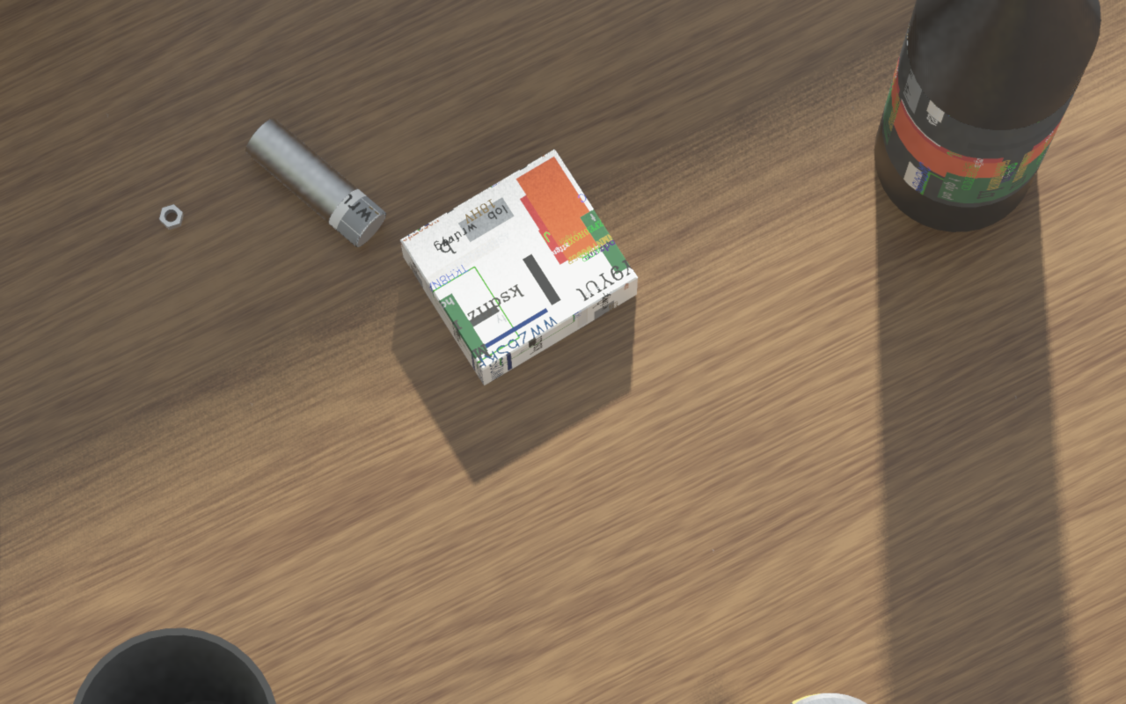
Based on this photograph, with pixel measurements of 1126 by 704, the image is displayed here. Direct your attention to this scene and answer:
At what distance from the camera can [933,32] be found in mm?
1260

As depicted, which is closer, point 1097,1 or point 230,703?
point 1097,1

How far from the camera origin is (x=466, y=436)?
1.419 meters

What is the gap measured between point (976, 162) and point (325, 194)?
0.301 metres

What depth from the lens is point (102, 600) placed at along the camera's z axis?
1.401 m

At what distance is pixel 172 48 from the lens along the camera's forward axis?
1.466 m

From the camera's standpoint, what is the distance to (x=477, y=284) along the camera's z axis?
1.406 m

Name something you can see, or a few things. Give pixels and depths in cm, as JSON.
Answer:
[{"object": "box", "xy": [519, 267], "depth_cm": 140.8}]

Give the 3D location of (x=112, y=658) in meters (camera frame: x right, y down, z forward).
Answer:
(-0.188, 0.128, 1.288)

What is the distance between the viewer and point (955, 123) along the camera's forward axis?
4.273ft

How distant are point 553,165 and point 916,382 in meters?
0.194

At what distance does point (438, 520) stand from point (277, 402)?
0.093 m

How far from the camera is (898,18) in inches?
57.82

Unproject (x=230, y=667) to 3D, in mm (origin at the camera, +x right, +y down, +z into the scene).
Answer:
(-142, 134, 1317)

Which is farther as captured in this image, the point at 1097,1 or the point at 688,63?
the point at 688,63

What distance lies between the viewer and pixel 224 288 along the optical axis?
1.437 metres

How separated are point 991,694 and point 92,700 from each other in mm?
400
